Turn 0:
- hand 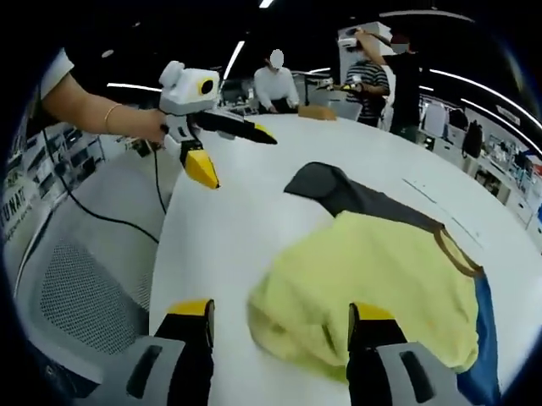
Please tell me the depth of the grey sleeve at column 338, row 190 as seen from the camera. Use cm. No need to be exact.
The distance from the camera to the grey sleeve at column 338, row 190 is 32 cm.
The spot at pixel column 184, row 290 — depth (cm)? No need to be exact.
In this image, the depth of the spot at pixel column 184, row 290 is roughly 18 cm.
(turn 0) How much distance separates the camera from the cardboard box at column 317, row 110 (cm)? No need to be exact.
Seen from the camera, the cardboard box at column 317, row 110 lies at a depth of 111 cm.
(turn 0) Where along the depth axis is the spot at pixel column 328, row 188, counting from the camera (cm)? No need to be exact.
The spot at pixel column 328, row 188 appears at a camera distance of 33 cm.
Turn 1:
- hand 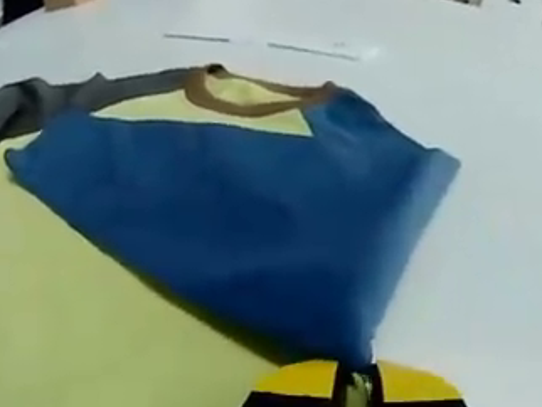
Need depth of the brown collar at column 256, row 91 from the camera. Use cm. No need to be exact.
The brown collar at column 256, row 91 appears at a camera distance of 27 cm.
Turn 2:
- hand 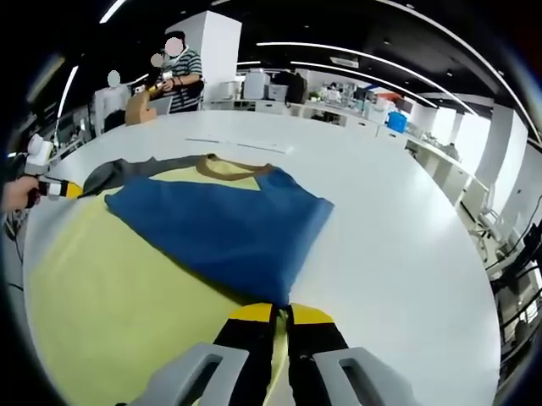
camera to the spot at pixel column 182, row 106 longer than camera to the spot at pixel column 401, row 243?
yep
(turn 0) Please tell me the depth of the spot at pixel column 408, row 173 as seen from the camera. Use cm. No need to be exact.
The depth of the spot at pixel column 408, row 173 is 42 cm.
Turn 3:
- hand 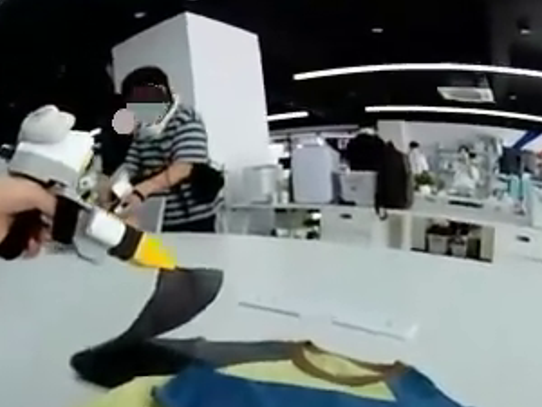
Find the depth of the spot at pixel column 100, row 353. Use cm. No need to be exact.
The spot at pixel column 100, row 353 sits 44 cm from the camera.
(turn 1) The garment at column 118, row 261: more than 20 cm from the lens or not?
nope
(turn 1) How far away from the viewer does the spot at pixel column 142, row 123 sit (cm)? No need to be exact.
The spot at pixel column 142, row 123 lies at roughly 25 cm from the camera.
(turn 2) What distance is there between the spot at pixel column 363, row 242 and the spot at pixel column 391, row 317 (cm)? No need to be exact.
The distance separating the spot at pixel column 363, row 242 and the spot at pixel column 391, row 317 is roughly 9 cm.
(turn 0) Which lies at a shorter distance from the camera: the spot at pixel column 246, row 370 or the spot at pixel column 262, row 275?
Of the spot at pixel column 262, row 275 and the spot at pixel column 246, row 370, the one nearer the lens is the spot at pixel column 246, row 370.
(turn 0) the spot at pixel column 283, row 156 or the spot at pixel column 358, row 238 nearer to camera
Comparing the spot at pixel column 283, row 156 and the spot at pixel column 358, row 238, the smaller distance from the camera belongs to the spot at pixel column 358, row 238.
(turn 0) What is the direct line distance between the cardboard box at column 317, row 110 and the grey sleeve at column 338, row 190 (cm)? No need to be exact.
The grey sleeve at column 338, row 190 lies at a distance from the cardboard box at column 317, row 110 of about 110 cm.
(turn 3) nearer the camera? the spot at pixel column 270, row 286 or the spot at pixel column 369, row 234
The nearer to the camera, of the spot at pixel column 270, row 286 and the spot at pixel column 369, row 234, is the spot at pixel column 270, row 286.
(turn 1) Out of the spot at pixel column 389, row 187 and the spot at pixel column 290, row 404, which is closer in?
Comparing the spot at pixel column 389, row 187 and the spot at pixel column 290, row 404, the smaller distance from the camera belongs to the spot at pixel column 290, row 404.
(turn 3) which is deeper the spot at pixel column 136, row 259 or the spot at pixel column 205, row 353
Seen from the camera, of the spot at pixel column 136, row 259 and the spot at pixel column 205, row 353 the further one is the spot at pixel column 205, row 353.
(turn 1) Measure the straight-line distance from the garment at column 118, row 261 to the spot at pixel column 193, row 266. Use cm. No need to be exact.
The 3D distance between the garment at column 118, row 261 and the spot at pixel column 193, row 266 comes to 4 cm.
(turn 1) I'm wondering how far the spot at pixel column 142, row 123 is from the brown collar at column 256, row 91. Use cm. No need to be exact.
Measured in 3D, the distance from the brown collar at column 256, row 91 to the spot at pixel column 142, row 123 is 9 cm.
